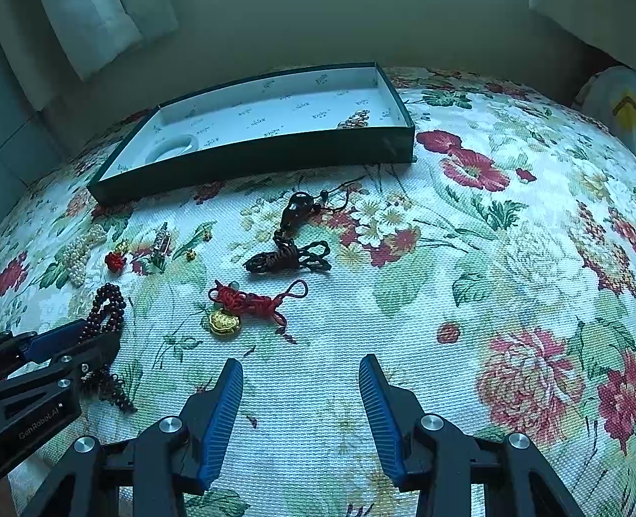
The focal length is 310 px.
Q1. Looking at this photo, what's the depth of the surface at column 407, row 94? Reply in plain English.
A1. Its depth is about 347 mm.

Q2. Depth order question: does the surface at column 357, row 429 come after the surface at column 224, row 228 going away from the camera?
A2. No.

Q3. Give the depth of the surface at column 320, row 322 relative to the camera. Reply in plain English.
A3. I'd say 163 mm.

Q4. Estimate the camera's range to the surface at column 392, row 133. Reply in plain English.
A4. 223 mm or so.

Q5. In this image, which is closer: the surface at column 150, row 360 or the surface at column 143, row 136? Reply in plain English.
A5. The surface at column 150, row 360 is the nearer one.

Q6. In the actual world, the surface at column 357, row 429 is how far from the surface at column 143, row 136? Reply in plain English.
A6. Roughly 434 mm.

